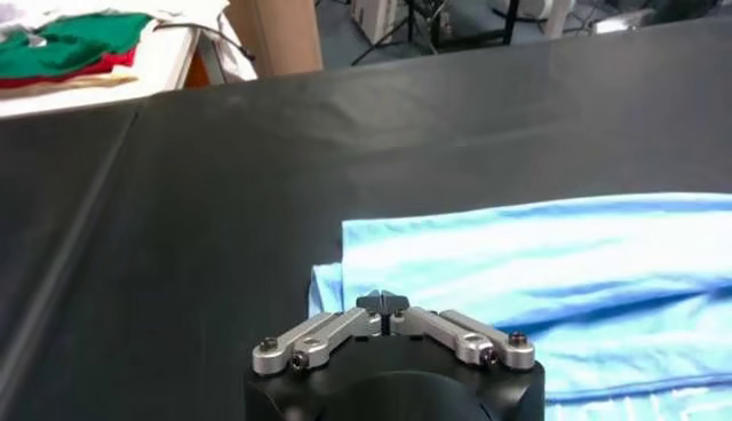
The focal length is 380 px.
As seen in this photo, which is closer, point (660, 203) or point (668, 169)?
point (660, 203)

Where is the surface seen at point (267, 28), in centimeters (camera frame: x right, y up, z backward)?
(-43.8, 80.9, -164.4)

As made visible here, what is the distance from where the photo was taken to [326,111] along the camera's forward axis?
42.9cm

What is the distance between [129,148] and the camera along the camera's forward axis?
0.402 metres

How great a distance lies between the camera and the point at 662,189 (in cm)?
31.9

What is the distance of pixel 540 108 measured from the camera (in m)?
0.411

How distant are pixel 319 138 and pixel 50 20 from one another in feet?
1.696

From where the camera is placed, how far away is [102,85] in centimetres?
50.6

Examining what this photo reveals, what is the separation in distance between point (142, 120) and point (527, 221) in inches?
17.01

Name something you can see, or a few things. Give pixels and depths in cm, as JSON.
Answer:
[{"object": "T-shirt", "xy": [538, 276], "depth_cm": 25.3}]

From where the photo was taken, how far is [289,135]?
1.317 ft

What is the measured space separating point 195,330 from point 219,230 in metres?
0.089

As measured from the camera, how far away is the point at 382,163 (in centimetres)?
36.2

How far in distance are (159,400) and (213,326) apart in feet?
0.167

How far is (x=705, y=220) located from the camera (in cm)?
28.3

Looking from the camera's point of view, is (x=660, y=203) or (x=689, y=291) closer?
(x=689, y=291)

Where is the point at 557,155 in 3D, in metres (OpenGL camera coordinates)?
(0.183, 0.054, -0.357)

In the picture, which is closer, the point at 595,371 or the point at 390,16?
the point at 595,371
